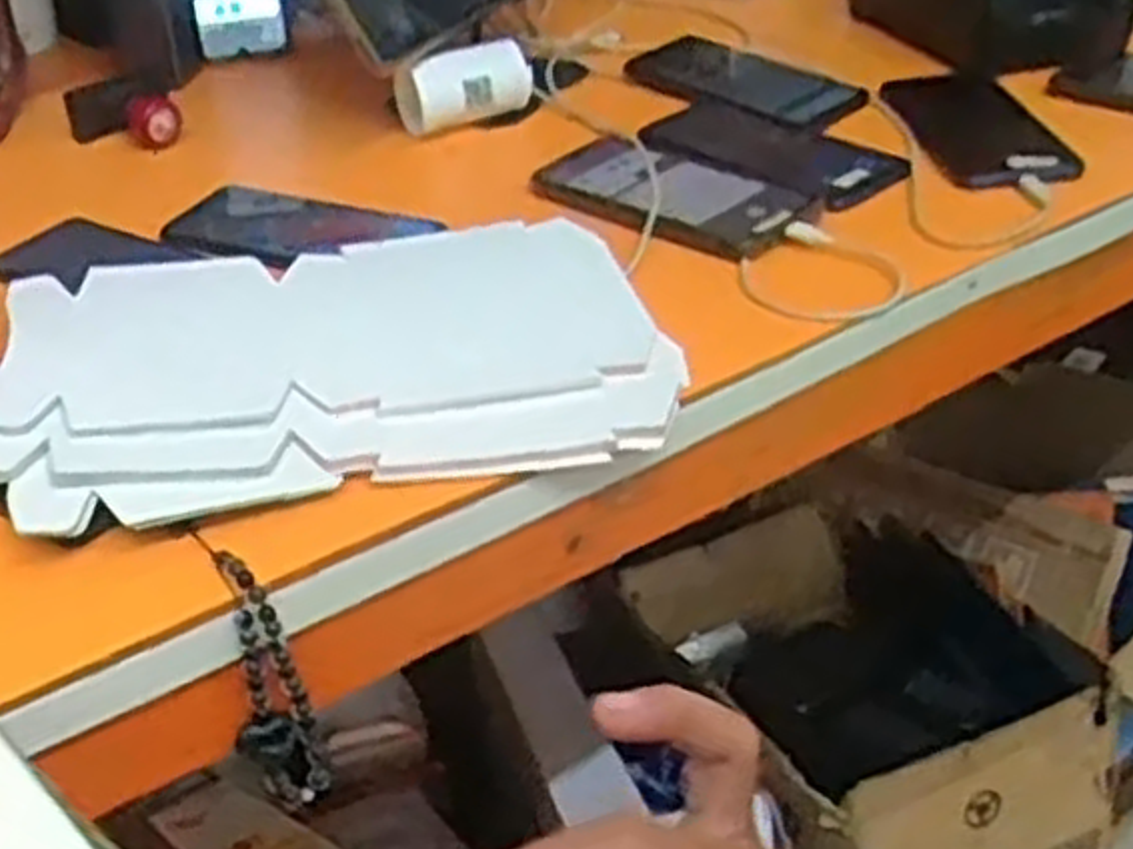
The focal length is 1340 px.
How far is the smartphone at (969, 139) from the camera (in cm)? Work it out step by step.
Edge pixels: (880, 91), (1082, 173)
Physical span across the view ≈ 13.9 cm
Apparent span = √((1082 - 880)² + (173 - 91)²) = 218 px
Depth = focal length · physical span / apparent span = 1340 · 13.9 / 218 = 85.4 cm
